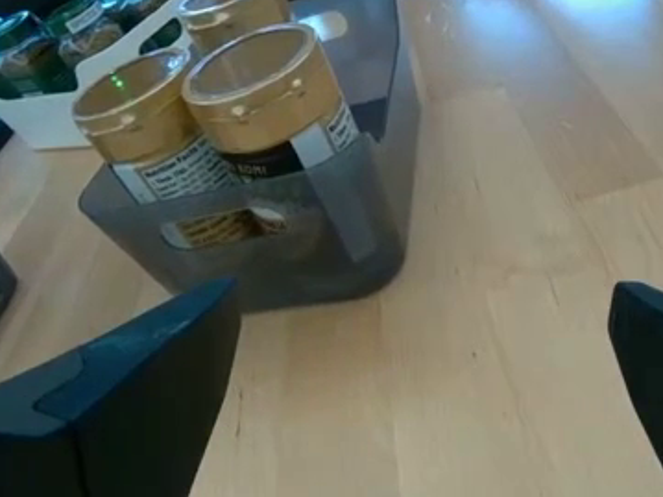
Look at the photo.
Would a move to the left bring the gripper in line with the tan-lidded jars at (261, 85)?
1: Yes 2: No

1

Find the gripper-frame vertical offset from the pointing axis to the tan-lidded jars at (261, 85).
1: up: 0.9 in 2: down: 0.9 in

1

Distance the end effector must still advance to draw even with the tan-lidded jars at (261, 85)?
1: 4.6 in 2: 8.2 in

1

